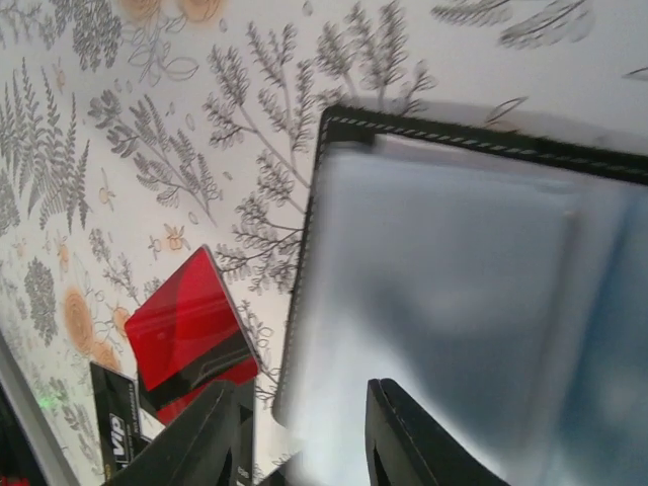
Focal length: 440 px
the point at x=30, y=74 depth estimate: 9.9 inches.
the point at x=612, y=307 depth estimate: 3.4 inches.
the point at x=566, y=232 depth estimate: 3.5 inches.
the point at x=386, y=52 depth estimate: 4.4 inches.
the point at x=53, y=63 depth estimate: 9.1 inches.
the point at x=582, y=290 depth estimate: 3.5 inches.
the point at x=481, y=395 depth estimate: 4.0 inches.
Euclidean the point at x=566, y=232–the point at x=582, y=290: 0.5 inches.
